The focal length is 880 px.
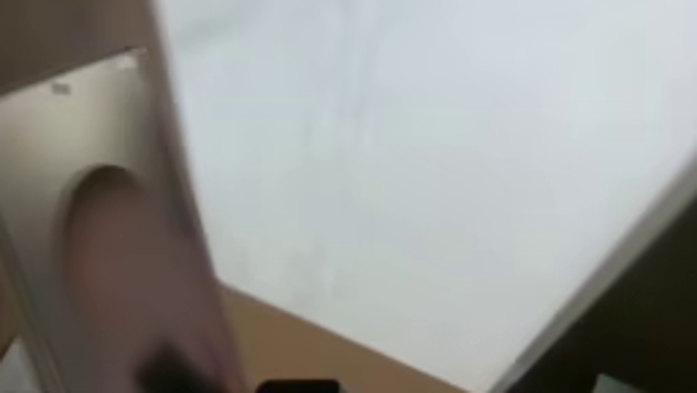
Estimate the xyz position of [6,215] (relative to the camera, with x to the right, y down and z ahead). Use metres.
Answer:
(-0.086, 0.004, 0.213)

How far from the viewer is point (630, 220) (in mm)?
611

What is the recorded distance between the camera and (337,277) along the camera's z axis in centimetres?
92.3

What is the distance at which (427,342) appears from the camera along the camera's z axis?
973mm

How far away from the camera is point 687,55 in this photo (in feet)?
1.53

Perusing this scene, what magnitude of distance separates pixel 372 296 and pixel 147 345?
0.68 meters

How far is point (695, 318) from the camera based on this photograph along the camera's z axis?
103.4 centimetres

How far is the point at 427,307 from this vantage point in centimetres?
88.2

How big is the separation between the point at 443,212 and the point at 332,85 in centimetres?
15.0

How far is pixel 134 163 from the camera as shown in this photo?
0.821ft

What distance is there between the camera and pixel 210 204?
0.91 meters

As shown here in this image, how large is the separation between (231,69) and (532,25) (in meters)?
0.25

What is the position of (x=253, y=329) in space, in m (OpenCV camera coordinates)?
(-0.119, 0.164, 1.072)

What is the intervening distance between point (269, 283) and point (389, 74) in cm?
50.0

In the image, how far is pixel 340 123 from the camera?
2.162 ft

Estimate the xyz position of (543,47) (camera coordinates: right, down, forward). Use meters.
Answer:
(0.101, -0.078, 0.502)

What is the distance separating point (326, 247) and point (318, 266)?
6.0 cm

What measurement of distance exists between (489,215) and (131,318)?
0.46 m
